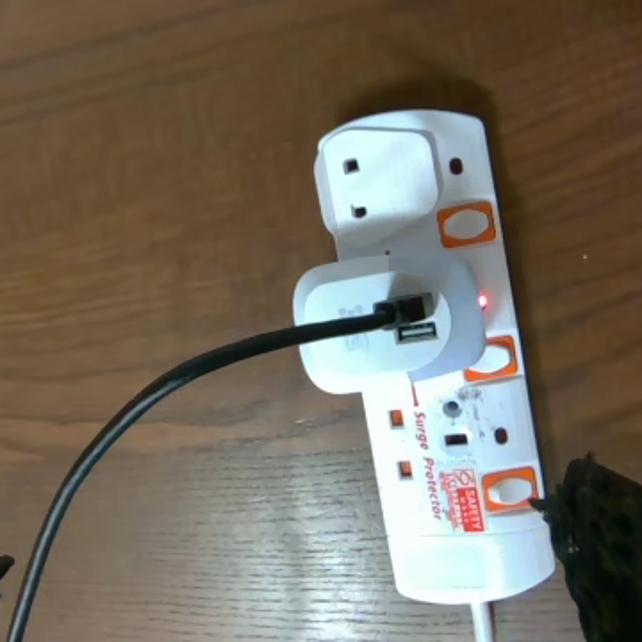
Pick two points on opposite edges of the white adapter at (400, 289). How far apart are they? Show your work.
Real size ≈ 20.7 cm
Opposite edges: (371, 116), (454, 603)
Size in pixels = √((454 - 371)² + (603 - 116)²) = 494 px
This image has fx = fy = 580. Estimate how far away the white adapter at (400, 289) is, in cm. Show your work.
Depth = focal length × real size / size in pixels = 580 × 20.7 / 494 = 24.3 cm
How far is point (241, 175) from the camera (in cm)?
28.4
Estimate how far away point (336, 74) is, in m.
0.263
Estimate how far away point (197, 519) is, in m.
0.314
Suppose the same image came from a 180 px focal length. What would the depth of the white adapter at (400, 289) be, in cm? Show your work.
Depth = focal length × real size / size in pixels = 180 × 20.7 / 494 = 7.5 cm
